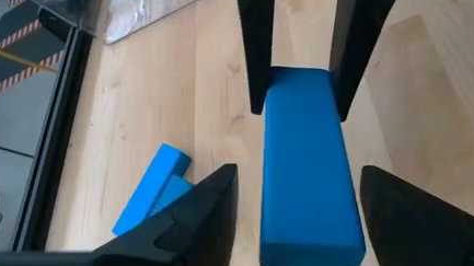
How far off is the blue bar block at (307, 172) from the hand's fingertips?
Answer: about 0.7in
